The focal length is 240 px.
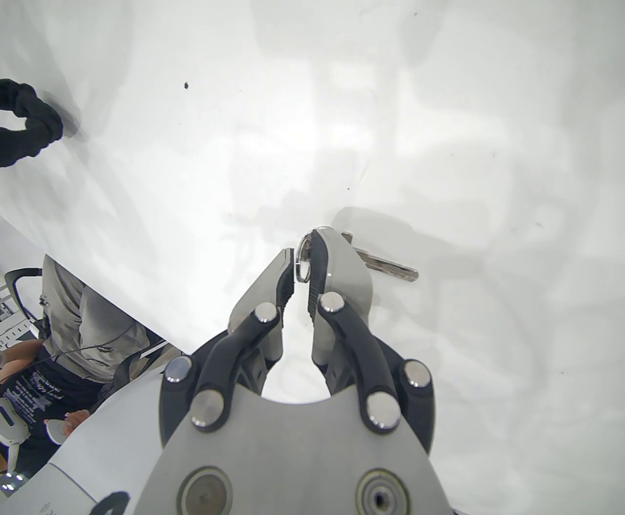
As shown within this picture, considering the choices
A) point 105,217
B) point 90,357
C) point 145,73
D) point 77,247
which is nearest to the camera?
point 145,73

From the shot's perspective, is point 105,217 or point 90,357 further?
point 90,357

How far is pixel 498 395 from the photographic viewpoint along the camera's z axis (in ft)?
0.441

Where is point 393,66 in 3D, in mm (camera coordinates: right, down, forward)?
(33, -67, 80)

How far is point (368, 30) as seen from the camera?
0.077 metres

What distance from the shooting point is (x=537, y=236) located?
0.285 ft

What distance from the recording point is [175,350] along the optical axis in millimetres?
950

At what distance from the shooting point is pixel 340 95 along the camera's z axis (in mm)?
92

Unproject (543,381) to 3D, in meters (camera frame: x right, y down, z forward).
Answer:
(0.137, 0.075, 0.117)

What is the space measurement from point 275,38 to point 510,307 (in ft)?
0.528

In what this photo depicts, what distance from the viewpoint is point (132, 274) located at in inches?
10.02

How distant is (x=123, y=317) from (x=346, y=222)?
0.782m

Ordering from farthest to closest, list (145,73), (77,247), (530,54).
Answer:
(77,247) > (145,73) > (530,54)

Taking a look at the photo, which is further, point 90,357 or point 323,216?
point 90,357

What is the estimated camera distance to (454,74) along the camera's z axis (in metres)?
0.074

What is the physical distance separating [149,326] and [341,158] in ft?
1.121

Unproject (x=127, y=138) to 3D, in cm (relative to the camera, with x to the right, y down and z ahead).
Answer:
(-11.8, -7.5, 15.3)

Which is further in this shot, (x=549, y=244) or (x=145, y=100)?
(x=145, y=100)

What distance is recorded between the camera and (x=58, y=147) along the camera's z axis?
19.3 cm

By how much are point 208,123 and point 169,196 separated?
0.225 ft

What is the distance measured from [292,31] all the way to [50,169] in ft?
0.923

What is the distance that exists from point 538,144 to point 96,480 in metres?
0.532

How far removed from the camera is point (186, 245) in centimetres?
18.6
